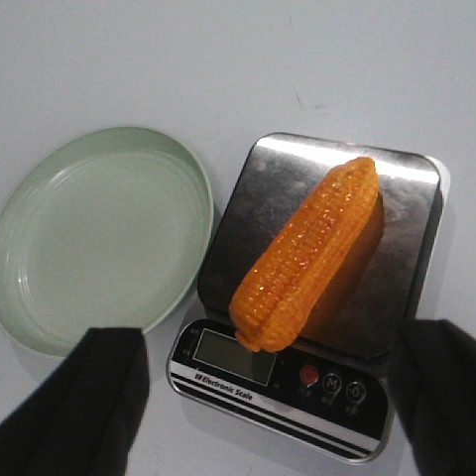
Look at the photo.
Relative to the jaws, the side-to-side position of the plate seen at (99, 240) is 0.13 m to the left.
Looking through the camera, the corn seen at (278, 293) is about 0.27 m away.
The scale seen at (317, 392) lies at roughly 0.30 m from the camera.
Compared with the jaws, the scale is off to the right.
The plate lies ahead of the gripper tips, along the gripper axis, by 0.27 m.
